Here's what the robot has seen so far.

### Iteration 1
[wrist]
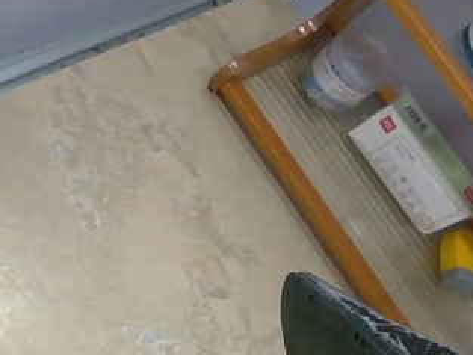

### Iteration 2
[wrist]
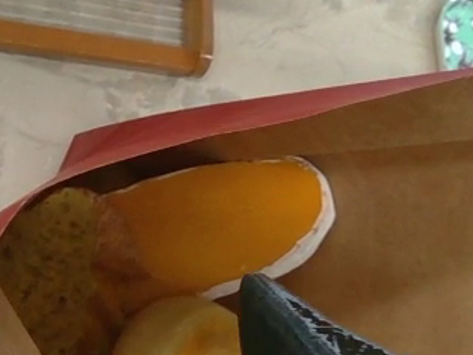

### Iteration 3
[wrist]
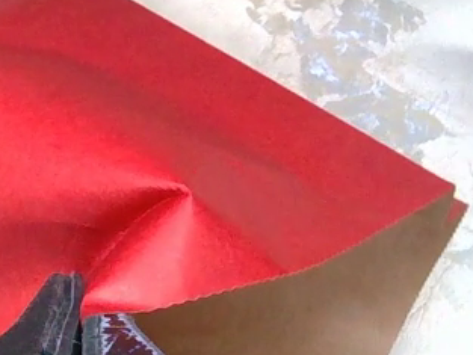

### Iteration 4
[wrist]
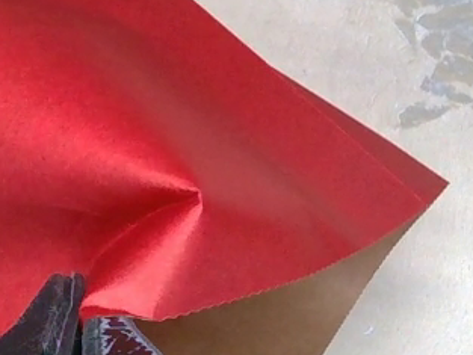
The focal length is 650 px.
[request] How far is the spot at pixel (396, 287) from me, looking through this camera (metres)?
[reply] The camera sees the spot at pixel (396, 287) at a depth of 0.400 m.
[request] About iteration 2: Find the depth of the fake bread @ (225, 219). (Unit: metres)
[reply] The fake bread @ (225, 219) lies at roughly 0.339 m from the camera.
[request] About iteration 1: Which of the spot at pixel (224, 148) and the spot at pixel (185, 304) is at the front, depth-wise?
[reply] Looking at the spot at pixel (224, 148) and the spot at pixel (185, 304), the camera sits closer to the spot at pixel (185, 304).
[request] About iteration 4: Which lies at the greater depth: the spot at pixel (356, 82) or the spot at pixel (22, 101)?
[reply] Comparing the spot at pixel (22, 101) and the spot at pixel (356, 82), the more distant object is the spot at pixel (356, 82).
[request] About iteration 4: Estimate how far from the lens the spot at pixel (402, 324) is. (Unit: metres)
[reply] Along the camera's viewing axis, the spot at pixel (402, 324) is 0.397 m out.
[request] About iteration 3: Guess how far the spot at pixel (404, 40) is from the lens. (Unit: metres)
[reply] In camera coordinates, the spot at pixel (404, 40) has a depth of 0.485 m.
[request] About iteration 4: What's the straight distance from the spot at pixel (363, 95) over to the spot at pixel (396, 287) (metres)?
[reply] A string stretched from the spot at pixel (363, 95) to the spot at pixel (396, 287) would measure 0.117 m.
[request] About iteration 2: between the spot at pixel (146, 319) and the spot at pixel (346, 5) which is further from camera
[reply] Between the spot at pixel (146, 319) and the spot at pixel (346, 5), the one lying at greater depth is the spot at pixel (346, 5).
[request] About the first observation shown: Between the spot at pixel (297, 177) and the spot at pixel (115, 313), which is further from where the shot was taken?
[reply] From the camera's viewpoint, the farther of the spot at pixel (115, 313) and the spot at pixel (297, 177) is the spot at pixel (297, 177).
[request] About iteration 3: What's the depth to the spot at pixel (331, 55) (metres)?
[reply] The spot at pixel (331, 55) has a depth from the camera of 0.470 m.
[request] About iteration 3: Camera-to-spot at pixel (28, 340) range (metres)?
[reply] The spot at pixel (28, 340) lies at roughly 0.096 m from the camera.
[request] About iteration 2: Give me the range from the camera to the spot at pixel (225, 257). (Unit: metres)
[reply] Seen from the camera, the spot at pixel (225, 257) lies at a depth of 0.345 m.
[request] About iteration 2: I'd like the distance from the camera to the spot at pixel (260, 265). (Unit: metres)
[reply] From where the picture was taken, the spot at pixel (260, 265) is about 0.352 m away.
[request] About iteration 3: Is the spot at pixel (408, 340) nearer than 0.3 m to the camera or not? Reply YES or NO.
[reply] NO
